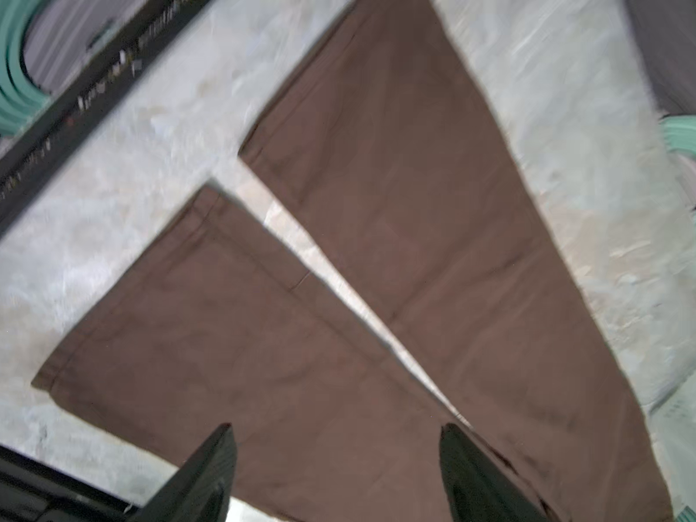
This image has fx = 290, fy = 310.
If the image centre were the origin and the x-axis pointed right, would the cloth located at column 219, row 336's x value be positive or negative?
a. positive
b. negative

b.

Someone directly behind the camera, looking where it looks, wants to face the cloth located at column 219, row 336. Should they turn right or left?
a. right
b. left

b.

